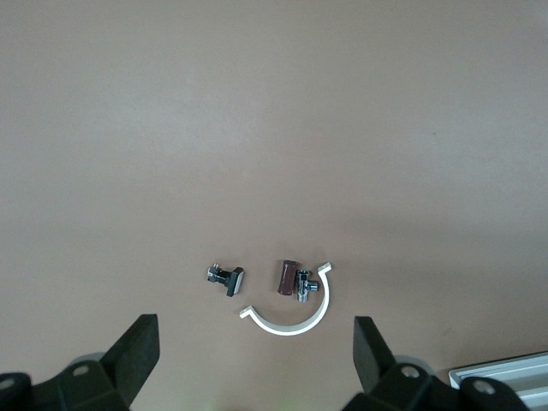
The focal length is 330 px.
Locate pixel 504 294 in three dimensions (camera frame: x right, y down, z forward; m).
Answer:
(0.438, 0.163, 0.631)

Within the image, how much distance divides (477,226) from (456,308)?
0.164m

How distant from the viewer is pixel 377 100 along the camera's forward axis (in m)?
0.594

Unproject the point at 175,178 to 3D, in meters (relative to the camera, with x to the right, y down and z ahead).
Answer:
(-0.190, -0.058, 0.625)

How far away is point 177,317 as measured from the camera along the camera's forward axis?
66.2 cm

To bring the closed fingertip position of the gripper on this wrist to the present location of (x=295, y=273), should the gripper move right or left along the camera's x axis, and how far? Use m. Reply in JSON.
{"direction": "right", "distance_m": 0.047}

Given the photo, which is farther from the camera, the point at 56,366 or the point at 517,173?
the point at 56,366

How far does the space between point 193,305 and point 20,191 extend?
0.402 m

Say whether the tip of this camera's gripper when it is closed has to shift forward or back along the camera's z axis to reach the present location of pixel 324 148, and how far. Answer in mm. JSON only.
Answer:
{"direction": "forward", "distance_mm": 444}

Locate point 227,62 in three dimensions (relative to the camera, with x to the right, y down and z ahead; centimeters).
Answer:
(-8.9, -26.3, 59.4)

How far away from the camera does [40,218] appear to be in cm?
64.5

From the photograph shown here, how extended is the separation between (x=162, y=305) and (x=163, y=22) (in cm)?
53.1

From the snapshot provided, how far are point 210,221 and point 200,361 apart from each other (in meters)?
0.292

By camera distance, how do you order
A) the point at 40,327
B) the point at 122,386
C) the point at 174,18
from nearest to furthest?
the point at 122,386 < the point at 174,18 < the point at 40,327

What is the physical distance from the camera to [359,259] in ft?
2.077

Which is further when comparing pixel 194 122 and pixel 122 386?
pixel 194 122

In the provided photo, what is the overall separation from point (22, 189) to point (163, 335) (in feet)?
1.296

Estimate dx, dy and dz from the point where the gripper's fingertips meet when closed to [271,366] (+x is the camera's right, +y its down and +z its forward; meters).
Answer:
(0.000, 0.257, 0.504)

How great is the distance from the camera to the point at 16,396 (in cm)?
9.6

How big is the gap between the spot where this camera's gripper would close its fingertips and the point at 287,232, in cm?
46.9

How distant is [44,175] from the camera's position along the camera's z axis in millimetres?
633

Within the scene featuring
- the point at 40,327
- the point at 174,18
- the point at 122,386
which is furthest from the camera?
the point at 40,327

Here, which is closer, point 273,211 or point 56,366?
point 273,211

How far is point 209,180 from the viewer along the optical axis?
2.045 ft

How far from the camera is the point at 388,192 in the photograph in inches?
24.19

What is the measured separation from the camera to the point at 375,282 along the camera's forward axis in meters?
0.638

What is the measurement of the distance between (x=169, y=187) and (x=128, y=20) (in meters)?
0.306
